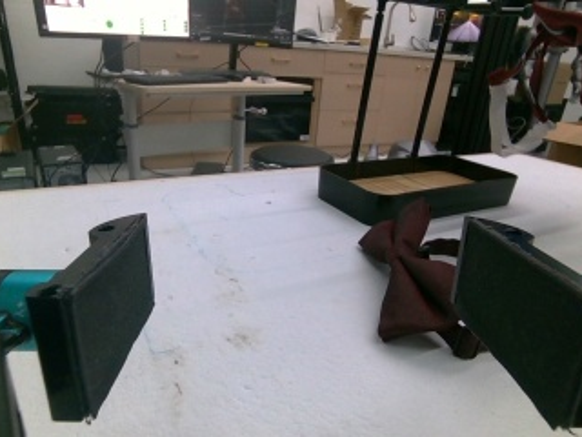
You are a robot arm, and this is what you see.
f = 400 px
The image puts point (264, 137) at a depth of 2.95 meters.
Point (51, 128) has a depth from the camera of 2.30 meters.
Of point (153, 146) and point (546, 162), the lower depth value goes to point (546, 162).
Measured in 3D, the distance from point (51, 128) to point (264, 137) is 1.42 meters.
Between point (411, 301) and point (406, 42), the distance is 3.35 meters.
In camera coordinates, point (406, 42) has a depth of 3.13 meters.
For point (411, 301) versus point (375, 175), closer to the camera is point (411, 301).
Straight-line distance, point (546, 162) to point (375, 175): 0.35 meters.
